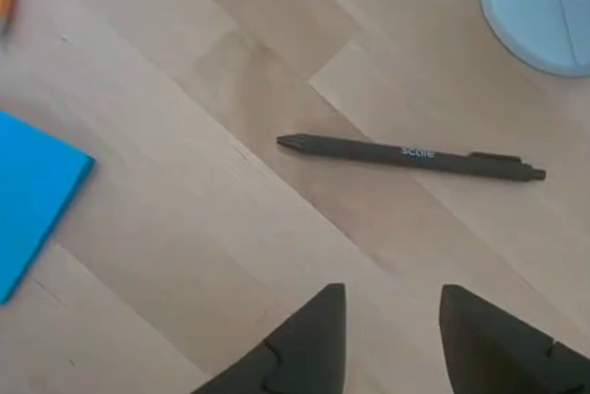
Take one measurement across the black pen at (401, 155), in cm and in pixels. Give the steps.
Physical span ≈ 14.5 cm
Edge pixels: (277, 142), (544, 171)
Apparent span = √((544 - 277)² + (171 - 142)²) = 269 px
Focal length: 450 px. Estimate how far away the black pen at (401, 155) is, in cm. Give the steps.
Depth = focal length · physical span / apparent span = 450 · 14.5 / 269 = 24.3 cm
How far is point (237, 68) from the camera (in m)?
0.236
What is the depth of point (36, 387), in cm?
19.8
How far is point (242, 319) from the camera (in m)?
0.216
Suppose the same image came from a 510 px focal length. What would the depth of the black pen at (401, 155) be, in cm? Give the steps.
Depth = focal length · physical span / apparent span = 510 · 14.5 / 269 = 27.5 cm
